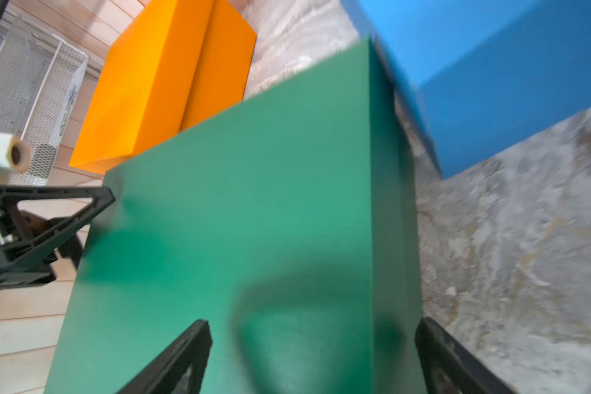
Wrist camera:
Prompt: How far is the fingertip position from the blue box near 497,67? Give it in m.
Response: Estimated at 0.121m.

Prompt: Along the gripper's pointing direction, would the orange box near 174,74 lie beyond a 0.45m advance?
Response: no

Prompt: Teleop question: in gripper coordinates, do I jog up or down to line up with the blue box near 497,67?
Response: You'd move up.

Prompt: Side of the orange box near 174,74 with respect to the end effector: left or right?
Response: Left, judging by the image.

